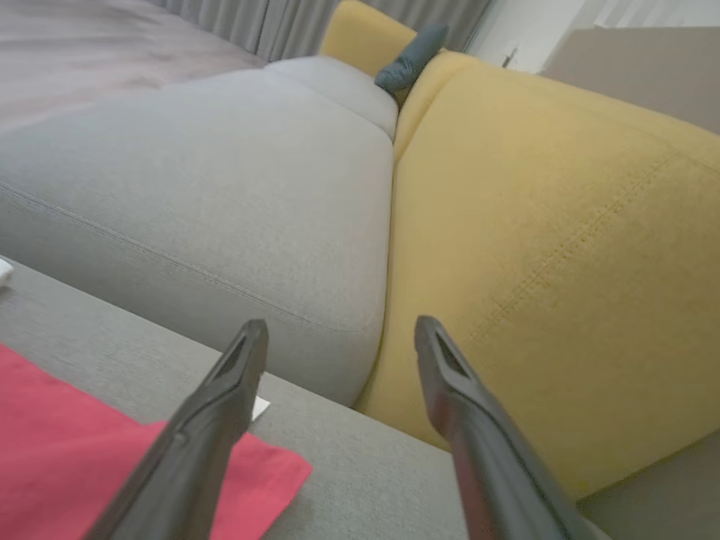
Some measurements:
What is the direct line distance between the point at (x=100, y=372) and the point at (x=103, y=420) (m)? 0.045 m
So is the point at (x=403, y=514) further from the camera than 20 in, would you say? No
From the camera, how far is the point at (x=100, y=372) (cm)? 23.0 cm
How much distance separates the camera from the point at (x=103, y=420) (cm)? 19.7 cm
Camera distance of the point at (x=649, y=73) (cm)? 83.3 cm
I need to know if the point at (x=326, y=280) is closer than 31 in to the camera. Yes
